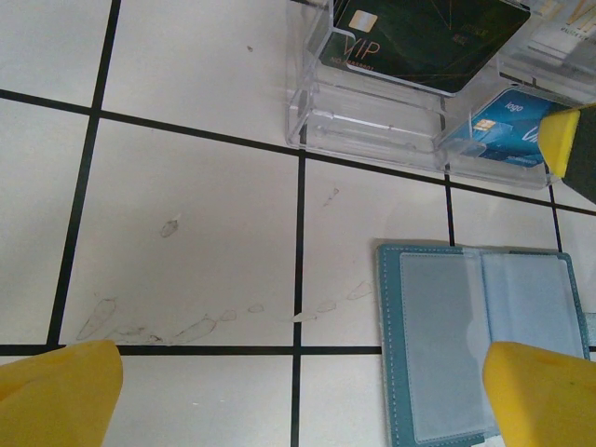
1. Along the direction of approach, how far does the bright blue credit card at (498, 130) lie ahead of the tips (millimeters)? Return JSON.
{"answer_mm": 150}
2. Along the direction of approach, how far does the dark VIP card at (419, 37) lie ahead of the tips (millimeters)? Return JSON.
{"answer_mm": 126}
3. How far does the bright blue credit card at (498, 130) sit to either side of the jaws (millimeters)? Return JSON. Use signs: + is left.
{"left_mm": -117}
